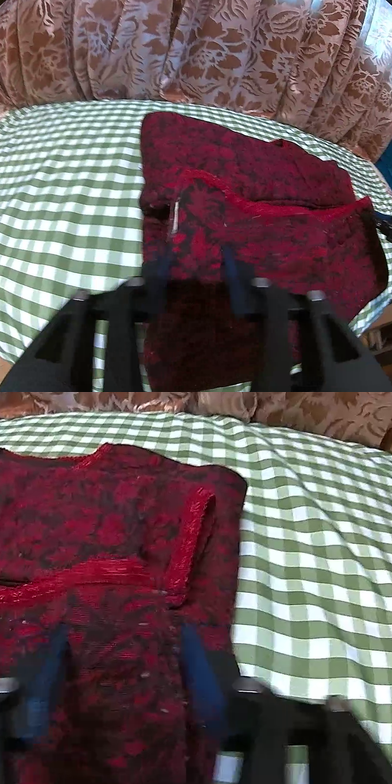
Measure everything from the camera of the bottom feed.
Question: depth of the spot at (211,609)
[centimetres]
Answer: 17.4 cm.

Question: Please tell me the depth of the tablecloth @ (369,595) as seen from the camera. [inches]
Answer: That's 9.3 in.

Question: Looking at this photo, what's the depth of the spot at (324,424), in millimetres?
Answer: That's 423 mm.

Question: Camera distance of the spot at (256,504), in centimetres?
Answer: Approximately 29.7 cm.

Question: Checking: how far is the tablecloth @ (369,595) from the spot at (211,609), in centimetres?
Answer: About 16.1 cm.

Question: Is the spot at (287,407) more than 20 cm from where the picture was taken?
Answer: yes

